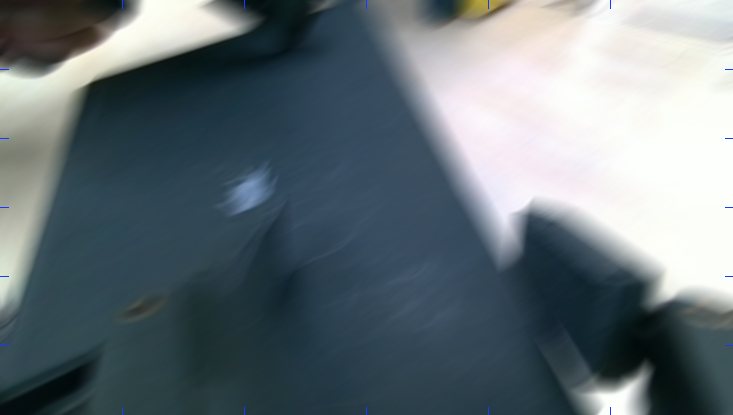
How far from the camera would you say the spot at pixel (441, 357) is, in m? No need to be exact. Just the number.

0.09

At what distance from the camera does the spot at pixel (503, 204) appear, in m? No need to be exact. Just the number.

0.15

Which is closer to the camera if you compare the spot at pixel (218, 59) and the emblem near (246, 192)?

emblem near (246, 192)

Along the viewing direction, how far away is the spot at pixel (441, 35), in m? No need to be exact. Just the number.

0.22

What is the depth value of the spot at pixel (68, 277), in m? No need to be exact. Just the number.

0.12

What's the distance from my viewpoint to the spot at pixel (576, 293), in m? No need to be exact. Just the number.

0.07

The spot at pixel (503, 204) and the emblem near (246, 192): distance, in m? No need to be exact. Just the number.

0.10

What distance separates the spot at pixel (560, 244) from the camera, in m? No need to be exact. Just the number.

0.08

